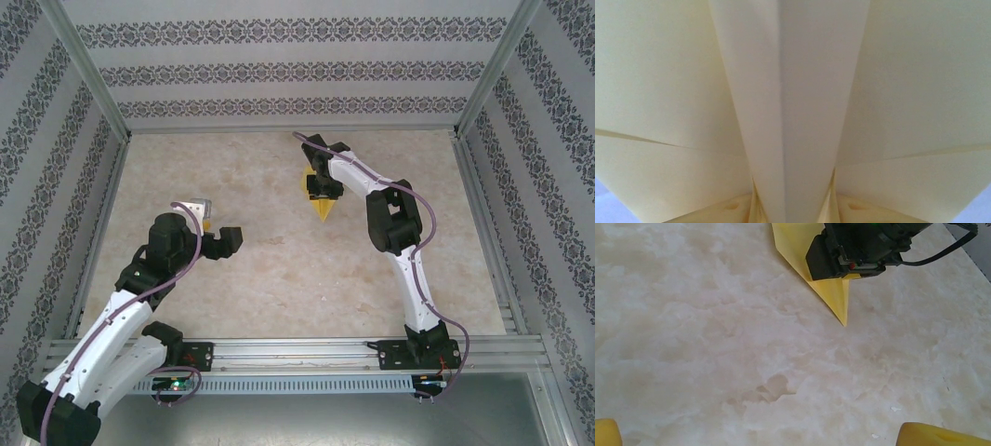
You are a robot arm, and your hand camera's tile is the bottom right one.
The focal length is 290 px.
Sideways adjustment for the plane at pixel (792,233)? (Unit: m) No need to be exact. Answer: 0.05 m to the right
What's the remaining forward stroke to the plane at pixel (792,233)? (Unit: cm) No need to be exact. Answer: about 39 cm
